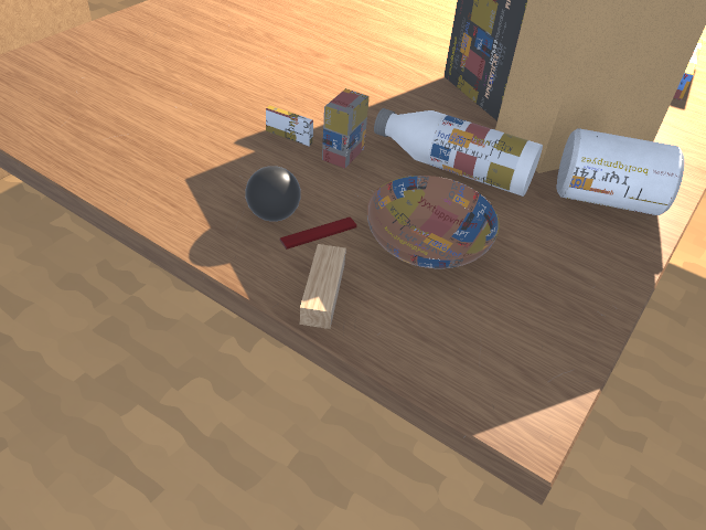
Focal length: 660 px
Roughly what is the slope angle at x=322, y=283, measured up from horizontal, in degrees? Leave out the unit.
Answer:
0
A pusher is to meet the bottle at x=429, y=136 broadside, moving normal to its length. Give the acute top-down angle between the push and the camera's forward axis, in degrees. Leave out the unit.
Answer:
27
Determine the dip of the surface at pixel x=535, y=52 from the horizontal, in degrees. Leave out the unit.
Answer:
90
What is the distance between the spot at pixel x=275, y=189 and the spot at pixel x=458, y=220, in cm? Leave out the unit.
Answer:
18.9
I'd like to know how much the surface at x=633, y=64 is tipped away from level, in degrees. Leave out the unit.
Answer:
90
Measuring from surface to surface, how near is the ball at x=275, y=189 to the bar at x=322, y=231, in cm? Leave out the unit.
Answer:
1.7
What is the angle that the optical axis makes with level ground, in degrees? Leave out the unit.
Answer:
43
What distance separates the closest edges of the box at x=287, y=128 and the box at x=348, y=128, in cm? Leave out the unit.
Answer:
2.6
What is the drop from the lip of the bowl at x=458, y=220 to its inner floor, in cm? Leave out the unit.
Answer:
3.2
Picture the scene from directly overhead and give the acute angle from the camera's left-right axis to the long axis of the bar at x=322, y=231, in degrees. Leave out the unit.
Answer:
29
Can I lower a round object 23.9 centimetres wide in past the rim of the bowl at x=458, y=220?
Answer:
No.
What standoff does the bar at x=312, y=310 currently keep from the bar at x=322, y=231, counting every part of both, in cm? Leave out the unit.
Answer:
2.6
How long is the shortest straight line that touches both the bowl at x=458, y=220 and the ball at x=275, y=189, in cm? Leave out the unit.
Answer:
6.7
